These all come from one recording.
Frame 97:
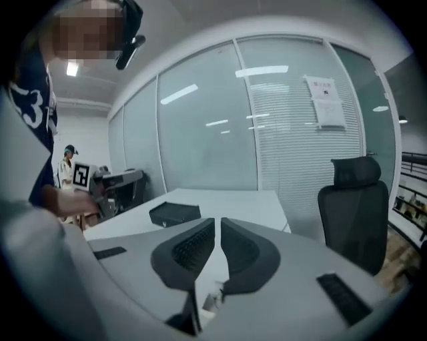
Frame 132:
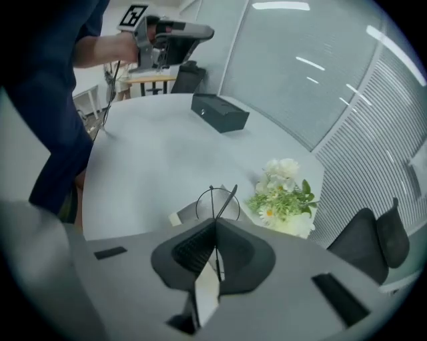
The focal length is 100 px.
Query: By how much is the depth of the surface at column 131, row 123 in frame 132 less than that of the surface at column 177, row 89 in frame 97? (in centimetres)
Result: 63.5
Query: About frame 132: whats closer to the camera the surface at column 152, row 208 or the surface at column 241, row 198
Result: surface at column 152, row 208
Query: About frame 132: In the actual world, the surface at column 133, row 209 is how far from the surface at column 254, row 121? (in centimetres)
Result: 66.1
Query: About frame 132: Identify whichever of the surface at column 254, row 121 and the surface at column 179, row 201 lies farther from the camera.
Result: surface at column 254, row 121
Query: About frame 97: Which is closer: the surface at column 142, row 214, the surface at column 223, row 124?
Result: surface at column 142, row 214
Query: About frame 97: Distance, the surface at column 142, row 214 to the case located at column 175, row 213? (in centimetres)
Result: 29.1
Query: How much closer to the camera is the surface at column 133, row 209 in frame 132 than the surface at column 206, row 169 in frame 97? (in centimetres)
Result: 81.6
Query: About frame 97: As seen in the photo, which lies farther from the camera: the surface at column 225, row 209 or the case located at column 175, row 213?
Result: surface at column 225, row 209
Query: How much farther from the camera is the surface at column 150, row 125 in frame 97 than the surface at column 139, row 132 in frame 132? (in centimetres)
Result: 86.8
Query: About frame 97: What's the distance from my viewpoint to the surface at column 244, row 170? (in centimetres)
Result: 84.2
